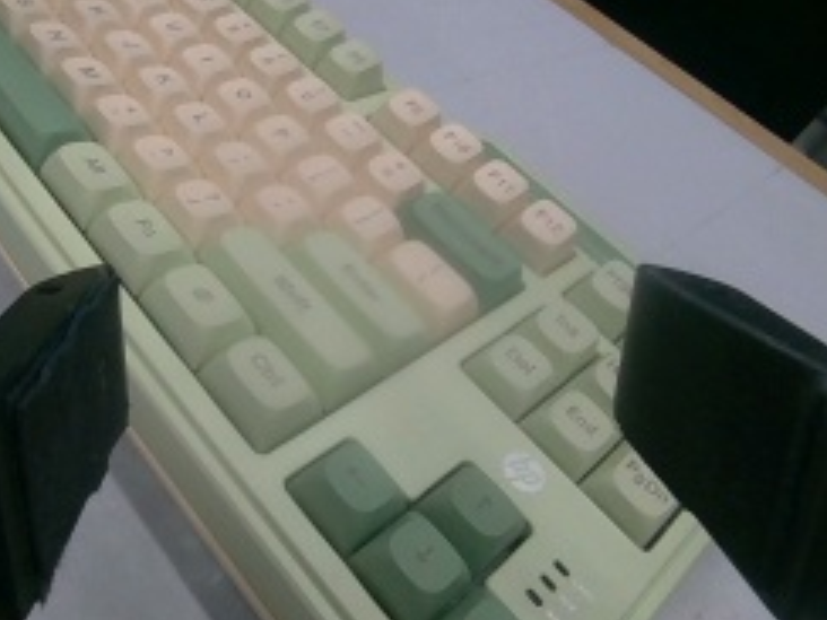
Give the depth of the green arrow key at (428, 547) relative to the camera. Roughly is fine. ~5 in.
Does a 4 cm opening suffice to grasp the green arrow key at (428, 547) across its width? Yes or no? Yes.
